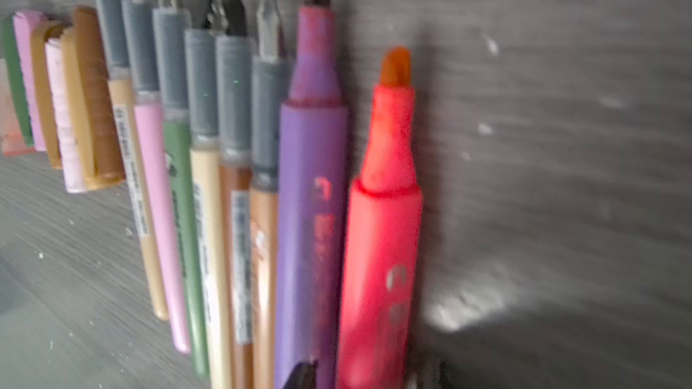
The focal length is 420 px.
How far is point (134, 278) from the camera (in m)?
0.179
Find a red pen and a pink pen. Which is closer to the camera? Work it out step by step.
Red pen: at (386, 196), depth ≈ 8.2 cm
Pink pen: at (138, 6), depth ≈ 13.0 cm
Compare the depths: 8.2 < 13.0
Answer: red pen
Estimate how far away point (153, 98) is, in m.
0.134
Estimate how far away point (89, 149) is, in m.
0.157
